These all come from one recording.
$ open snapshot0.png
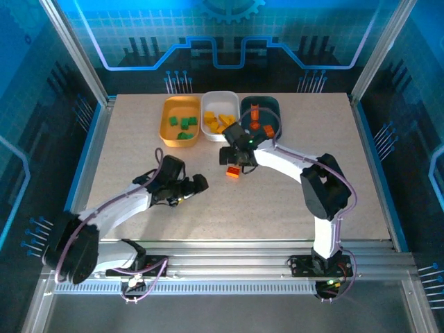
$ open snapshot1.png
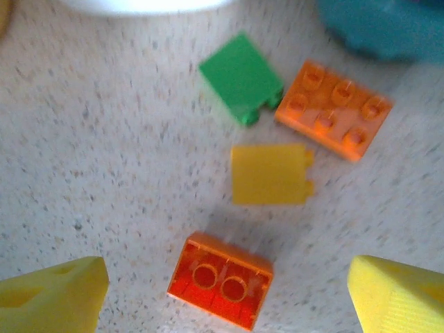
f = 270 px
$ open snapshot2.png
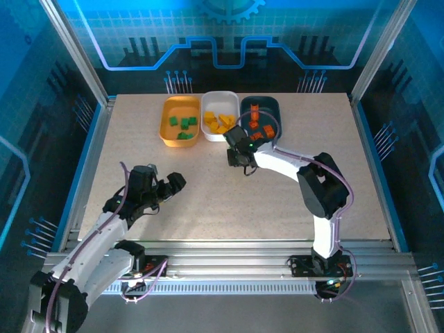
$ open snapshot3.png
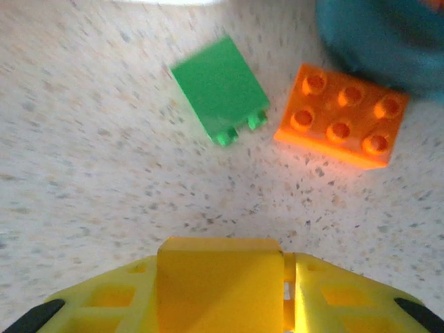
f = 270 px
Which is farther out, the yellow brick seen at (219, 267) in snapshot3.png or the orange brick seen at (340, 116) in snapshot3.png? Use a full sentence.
Of the yellow brick seen at (219, 267) in snapshot3.png and the orange brick seen at (340, 116) in snapshot3.png, the one farther from the camera is the orange brick.

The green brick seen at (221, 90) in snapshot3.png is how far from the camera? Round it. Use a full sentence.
The green brick seen at (221, 90) in snapshot3.png sits 5 inches from the camera.

